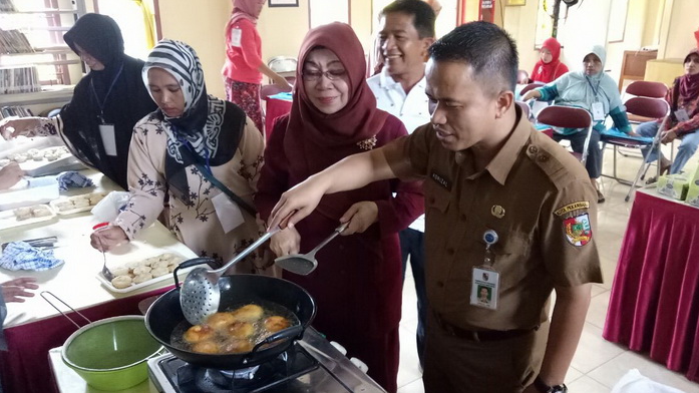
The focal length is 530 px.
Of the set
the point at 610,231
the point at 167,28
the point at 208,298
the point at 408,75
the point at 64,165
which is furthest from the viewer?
the point at 167,28

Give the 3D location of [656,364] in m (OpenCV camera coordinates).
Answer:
(1.42, 0.78, 2.45)

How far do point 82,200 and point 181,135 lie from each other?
2.35 feet

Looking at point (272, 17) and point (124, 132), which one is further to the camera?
point (272, 17)

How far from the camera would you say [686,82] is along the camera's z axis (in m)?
4.42

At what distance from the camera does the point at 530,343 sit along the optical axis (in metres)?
1.15

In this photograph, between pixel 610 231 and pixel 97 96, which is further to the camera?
pixel 610 231

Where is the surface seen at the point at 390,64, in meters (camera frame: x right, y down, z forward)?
(0.17, -0.53, 2.14)

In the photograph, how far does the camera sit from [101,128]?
2.23 meters

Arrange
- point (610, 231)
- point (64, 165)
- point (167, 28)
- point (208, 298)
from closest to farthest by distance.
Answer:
point (208, 298), point (64, 165), point (610, 231), point (167, 28)

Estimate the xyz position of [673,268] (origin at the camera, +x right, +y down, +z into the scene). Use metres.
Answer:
(1.40, 0.31, 2.28)

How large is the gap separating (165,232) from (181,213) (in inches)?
6.6

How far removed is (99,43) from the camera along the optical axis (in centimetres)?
218

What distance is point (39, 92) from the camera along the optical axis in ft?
15.2

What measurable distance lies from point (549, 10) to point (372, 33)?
3.02 metres

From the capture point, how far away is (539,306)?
3.70 feet

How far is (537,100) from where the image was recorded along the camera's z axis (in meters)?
4.78

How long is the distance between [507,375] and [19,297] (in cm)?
130

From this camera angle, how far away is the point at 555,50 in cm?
545

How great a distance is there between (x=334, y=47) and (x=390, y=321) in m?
0.80

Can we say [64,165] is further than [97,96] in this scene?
Yes

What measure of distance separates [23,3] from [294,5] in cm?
269

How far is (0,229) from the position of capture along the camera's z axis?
6.40ft
